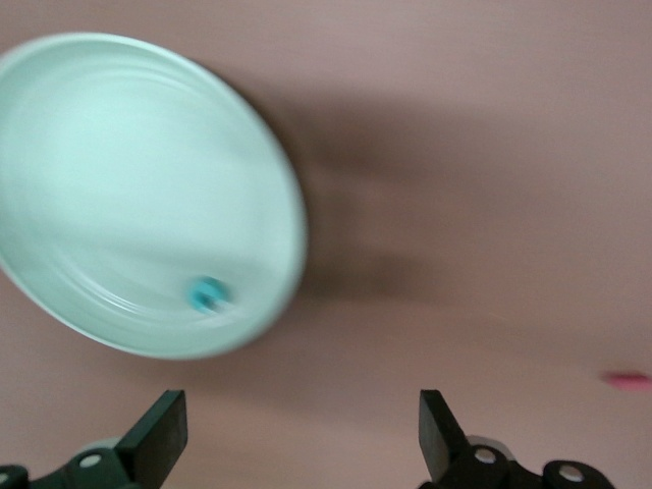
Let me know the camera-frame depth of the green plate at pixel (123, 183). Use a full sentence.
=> From where the picture was taken, the green plate at pixel (123, 183) is about 24.5 centimetres away.
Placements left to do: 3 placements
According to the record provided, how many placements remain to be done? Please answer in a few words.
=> 3 placements
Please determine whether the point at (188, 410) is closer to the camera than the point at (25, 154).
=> nope
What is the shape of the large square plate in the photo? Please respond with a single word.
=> Round
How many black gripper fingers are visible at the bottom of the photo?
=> Two fingers
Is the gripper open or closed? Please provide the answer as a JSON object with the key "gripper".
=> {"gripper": "open"}
